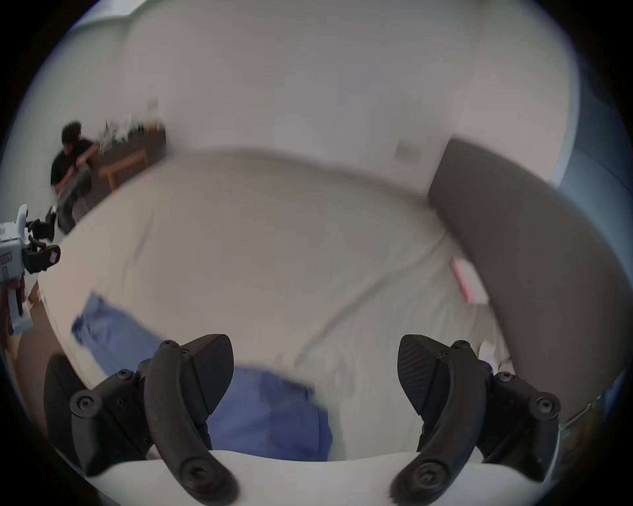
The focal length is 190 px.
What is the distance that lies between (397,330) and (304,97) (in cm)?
132.5

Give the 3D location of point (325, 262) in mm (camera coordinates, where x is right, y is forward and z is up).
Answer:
(27, 549, -27)

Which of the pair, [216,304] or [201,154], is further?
[201,154]

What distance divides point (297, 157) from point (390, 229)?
86.0 centimetres

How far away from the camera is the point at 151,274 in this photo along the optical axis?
392 millimetres

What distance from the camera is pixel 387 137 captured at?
1027 millimetres

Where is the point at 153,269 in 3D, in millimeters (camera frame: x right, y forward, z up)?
(-472, 404, -46)

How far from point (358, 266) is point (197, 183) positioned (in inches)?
34.19

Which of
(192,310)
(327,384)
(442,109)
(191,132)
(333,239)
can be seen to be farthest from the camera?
(191,132)

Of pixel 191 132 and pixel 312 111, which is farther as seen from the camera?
pixel 191 132

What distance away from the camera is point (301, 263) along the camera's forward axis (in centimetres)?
53.1

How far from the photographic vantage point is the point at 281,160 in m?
1.167

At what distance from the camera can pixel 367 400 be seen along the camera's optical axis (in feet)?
0.937

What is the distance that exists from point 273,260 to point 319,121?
3.354ft

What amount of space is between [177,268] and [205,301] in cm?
15.2

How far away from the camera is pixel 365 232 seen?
2.302ft

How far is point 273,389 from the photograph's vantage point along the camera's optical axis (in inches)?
11.01

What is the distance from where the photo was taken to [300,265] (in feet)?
1.725

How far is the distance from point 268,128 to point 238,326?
1.263m

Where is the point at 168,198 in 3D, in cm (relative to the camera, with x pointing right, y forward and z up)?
(-68.9, 66.7, 25.3)

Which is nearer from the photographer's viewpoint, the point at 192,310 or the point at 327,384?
the point at 327,384

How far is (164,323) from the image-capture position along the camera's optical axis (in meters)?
0.315

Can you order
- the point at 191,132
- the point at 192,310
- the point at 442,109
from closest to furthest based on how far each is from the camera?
the point at 192,310, the point at 442,109, the point at 191,132
